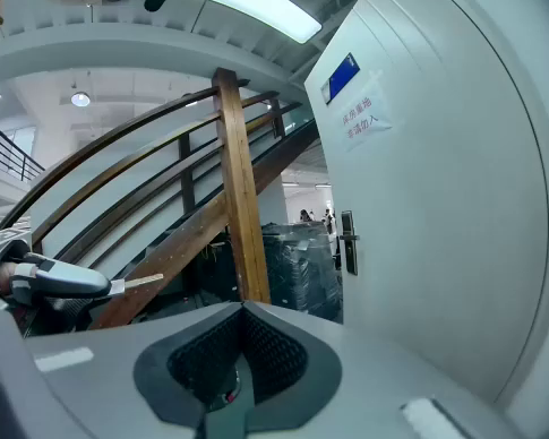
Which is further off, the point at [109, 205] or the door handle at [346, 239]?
The point at [109, 205].
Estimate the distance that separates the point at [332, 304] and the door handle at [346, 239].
3.8 feet.
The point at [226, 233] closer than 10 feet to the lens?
Yes.
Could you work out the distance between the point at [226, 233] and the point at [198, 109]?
7.2 feet.
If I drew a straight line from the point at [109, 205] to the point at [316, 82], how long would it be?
7.9 feet.
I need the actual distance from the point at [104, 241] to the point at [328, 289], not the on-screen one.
8.5 feet.
